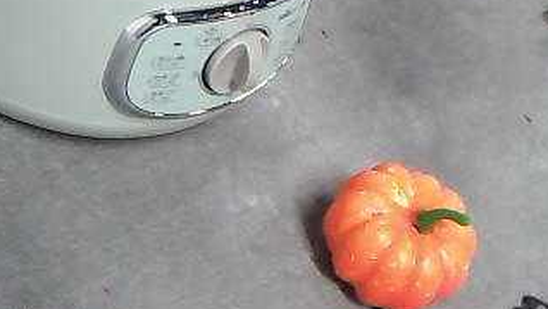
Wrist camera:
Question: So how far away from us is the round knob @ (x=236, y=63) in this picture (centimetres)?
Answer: about 39.3 centimetres

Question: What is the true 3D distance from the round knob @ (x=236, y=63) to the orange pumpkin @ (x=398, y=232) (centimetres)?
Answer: about 12.3 centimetres

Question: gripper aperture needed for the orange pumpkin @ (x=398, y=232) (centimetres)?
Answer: about 8.5 centimetres

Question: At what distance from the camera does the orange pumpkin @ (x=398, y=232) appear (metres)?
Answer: about 0.411 metres

